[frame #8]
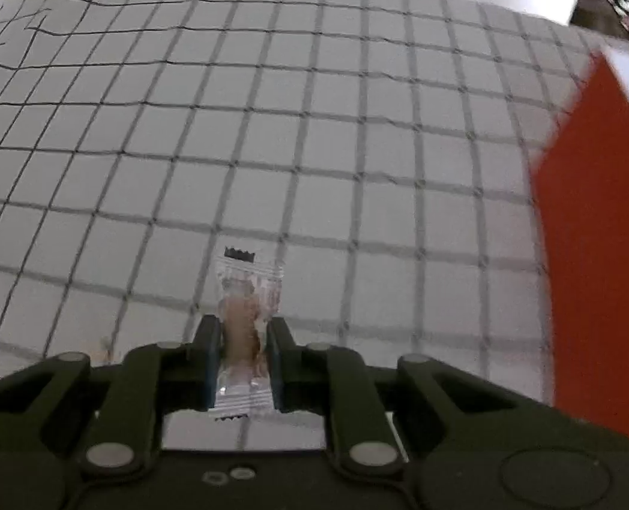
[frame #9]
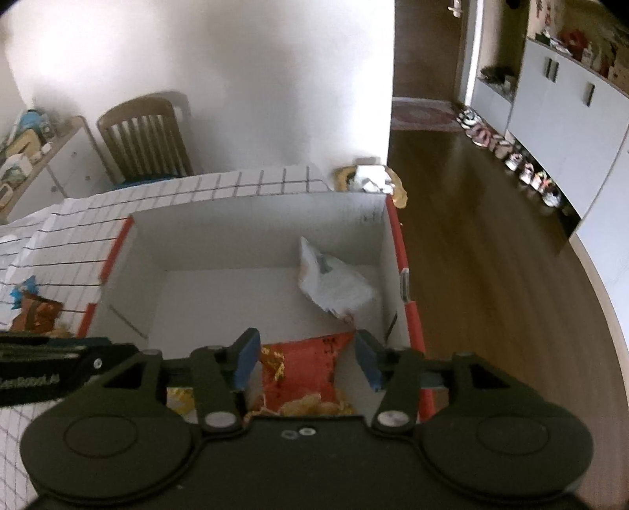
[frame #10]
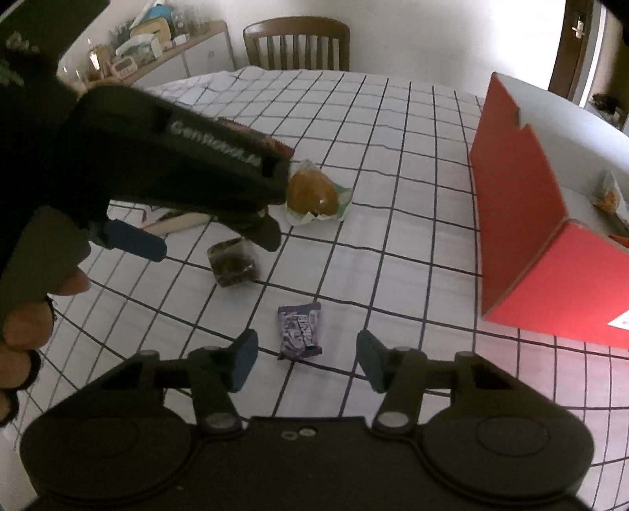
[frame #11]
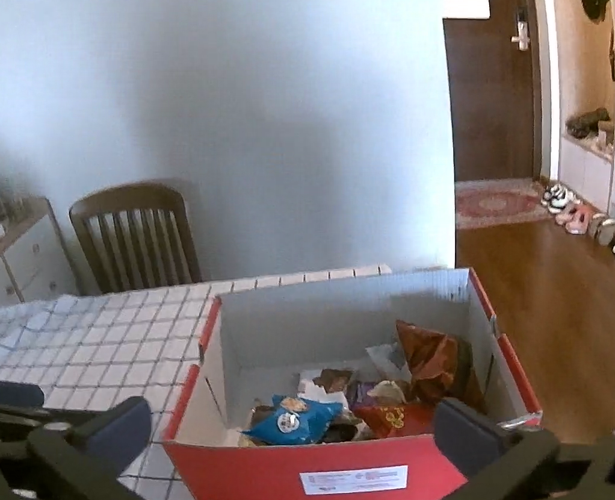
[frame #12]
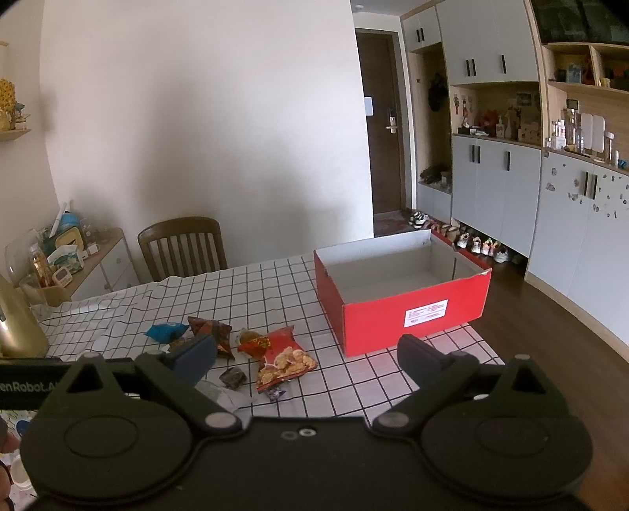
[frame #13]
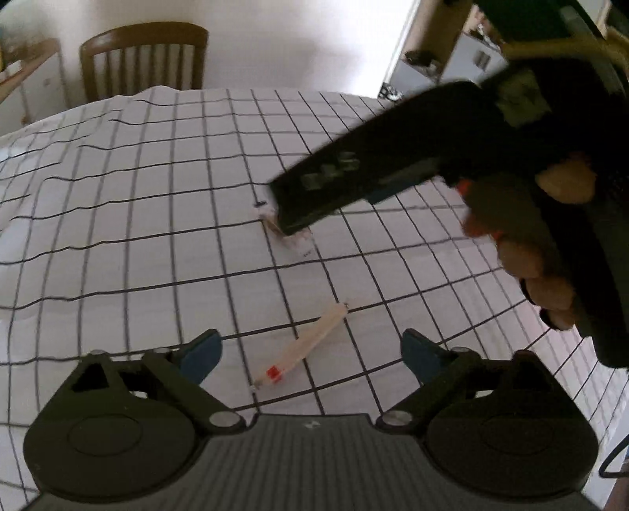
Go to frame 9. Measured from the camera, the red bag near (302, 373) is 21 cm away.
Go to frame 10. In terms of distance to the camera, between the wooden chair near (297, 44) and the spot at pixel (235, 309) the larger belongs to the wooden chair near (297, 44).
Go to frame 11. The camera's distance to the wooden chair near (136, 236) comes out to 133 cm.
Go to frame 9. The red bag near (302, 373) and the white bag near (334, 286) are 10 cm apart.
